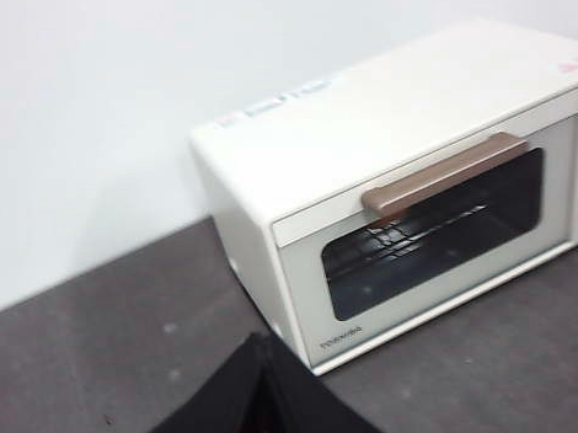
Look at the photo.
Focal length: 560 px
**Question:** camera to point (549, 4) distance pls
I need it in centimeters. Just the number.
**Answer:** 94.4

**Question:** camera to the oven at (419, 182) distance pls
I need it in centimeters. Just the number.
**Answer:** 42.1

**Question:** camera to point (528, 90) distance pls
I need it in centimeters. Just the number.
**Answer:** 47.1

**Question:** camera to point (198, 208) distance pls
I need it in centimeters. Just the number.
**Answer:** 81.2

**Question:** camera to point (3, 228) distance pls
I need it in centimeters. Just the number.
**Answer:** 69.4

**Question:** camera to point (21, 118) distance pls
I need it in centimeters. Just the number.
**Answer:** 65.2

